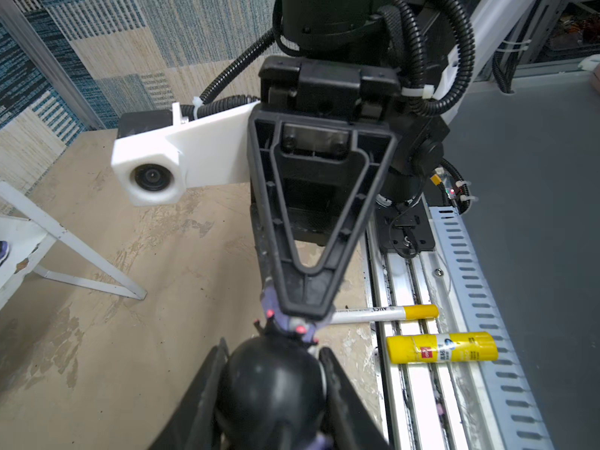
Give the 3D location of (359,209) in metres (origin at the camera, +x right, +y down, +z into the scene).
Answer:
(0.022, -0.006, 0.102)

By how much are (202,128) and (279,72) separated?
5.0 centimetres

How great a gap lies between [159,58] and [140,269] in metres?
0.469

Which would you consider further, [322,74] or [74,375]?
[74,375]

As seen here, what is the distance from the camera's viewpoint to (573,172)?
0.410 meters

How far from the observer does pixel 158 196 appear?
13.9 cm

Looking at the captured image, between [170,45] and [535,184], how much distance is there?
0.720 m

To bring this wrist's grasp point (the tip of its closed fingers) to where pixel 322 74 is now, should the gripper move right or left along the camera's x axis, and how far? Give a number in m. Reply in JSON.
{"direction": "right", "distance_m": 0.020}

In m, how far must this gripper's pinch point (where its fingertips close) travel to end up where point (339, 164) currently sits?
0.080

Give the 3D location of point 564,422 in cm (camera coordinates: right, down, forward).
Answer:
(23.4, 16.4, 25.8)

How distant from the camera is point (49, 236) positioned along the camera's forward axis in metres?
0.217

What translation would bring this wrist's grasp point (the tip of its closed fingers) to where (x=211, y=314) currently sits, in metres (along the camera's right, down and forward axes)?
(-0.109, 0.064, 0.237)

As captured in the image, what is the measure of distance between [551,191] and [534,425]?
292 mm

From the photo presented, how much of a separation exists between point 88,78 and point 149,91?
156mm

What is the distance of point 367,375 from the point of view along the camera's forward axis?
0.285 metres

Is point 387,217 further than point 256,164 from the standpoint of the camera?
Yes

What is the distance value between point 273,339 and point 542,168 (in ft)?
1.694

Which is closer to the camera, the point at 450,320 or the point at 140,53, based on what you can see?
the point at 450,320

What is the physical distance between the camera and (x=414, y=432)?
0.261m

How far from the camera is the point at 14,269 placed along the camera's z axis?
0.641 ft

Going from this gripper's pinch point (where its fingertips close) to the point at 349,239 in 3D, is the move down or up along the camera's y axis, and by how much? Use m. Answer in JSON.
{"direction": "up", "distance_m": 0.043}

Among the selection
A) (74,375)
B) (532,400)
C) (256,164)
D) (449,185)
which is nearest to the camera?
(256,164)

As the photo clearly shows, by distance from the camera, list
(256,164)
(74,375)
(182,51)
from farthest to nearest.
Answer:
1. (182,51)
2. (74,375)
3. (256,164)

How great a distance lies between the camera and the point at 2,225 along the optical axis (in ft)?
0.738

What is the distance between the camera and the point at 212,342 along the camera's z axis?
1.025 feet

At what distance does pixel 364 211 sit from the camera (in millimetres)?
98

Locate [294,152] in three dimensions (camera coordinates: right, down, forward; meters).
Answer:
(-0.003, -0.032, 0.117)
